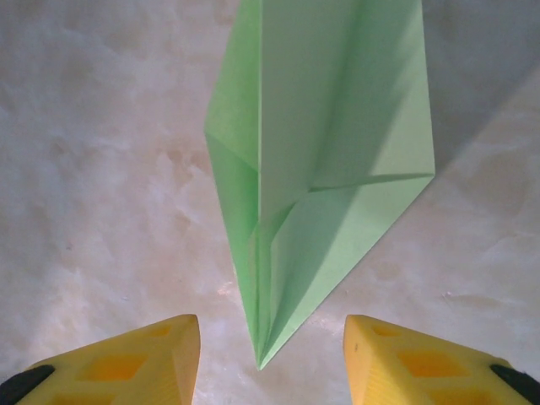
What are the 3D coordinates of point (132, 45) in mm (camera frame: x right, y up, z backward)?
(-80, 93, -191)

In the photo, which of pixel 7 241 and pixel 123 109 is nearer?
pixel 123 109

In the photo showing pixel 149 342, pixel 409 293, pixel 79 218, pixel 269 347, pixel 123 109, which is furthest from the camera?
pixel 79 218

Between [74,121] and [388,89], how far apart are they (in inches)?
7.62

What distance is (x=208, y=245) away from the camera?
0.620 ft

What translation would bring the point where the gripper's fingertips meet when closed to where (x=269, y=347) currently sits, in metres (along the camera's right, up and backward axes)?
(-0.001, -0.038, -0.080)

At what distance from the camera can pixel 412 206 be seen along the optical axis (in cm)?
14.7

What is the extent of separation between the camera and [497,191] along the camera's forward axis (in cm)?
13.4

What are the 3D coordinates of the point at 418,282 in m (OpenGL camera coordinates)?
(0.067, -0.035, -0.150)

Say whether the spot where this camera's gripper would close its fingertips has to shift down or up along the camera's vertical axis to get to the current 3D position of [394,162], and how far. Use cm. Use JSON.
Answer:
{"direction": "up", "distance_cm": 5.4}

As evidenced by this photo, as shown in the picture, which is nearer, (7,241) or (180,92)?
(180,92)

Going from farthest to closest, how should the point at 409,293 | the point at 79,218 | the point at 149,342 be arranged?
the point at 79,218, the point at 409,293, the point at 149,342

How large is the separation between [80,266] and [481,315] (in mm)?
241

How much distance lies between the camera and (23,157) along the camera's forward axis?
0.238 m

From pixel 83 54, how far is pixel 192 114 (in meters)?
0.089

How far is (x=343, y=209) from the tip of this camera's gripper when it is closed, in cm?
7.5

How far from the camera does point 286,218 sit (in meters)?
0.156

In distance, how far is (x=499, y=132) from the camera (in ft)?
0.431

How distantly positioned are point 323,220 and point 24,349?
0.276 metres

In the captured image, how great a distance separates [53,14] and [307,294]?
0.233 metres

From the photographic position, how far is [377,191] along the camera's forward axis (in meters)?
0.146

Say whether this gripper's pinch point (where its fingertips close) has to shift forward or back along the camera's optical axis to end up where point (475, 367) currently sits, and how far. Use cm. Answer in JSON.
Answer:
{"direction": "back", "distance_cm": 3.0}

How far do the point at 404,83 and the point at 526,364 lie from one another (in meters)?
0.128

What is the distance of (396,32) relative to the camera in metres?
0.134

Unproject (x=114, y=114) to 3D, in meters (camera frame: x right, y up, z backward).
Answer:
(-0.096, 0.056, -0.202)

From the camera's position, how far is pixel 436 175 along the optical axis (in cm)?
14.2
